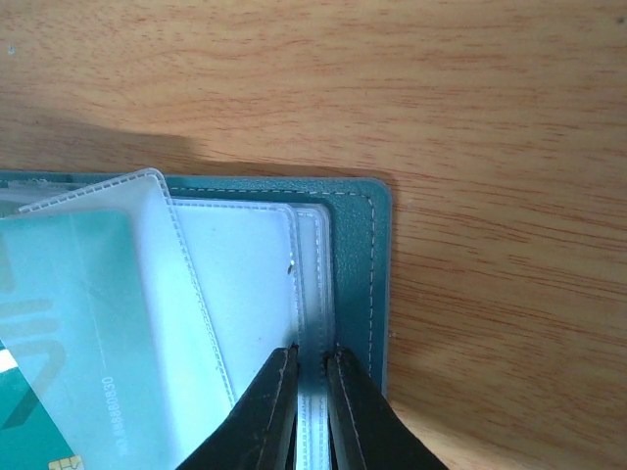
please estimate depth for the spot at column 174, row 301
Use centimeters. Round it.
about 11 centimetres
Could you estimate how far the spot at column 272, row 203 is from the camera, in centimeters? Round it.
about 9 centimetres
Can you tell how far the spot at column 304, row 163 is from the camera, in centimeters? Round it.
about 9 centimetres
How far is the spot at column 403, row 41 to the spot at column 272, row 203, in centimeters? Round it.
about 4 centimetres
